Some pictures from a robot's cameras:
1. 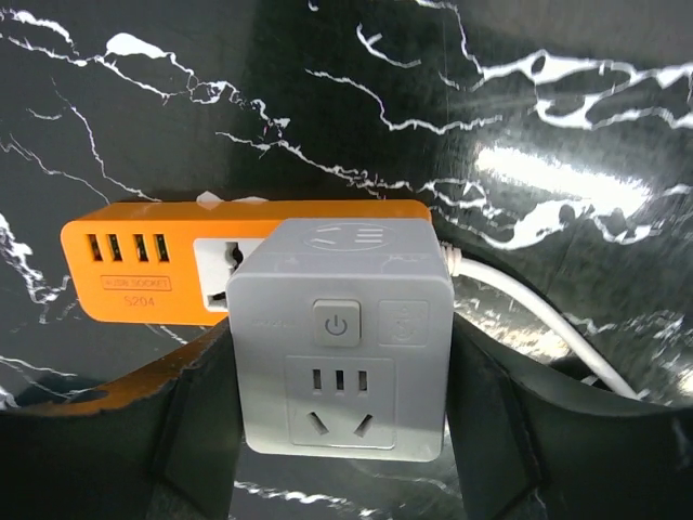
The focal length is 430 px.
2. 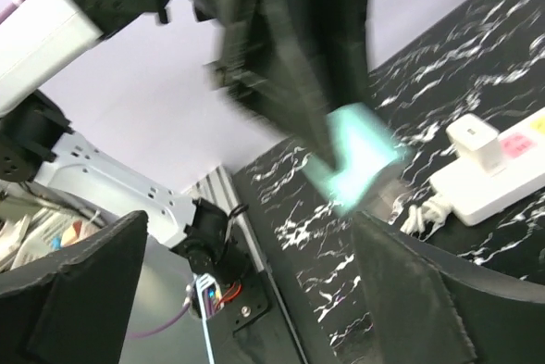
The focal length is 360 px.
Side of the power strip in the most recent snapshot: right.
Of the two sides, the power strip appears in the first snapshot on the left.
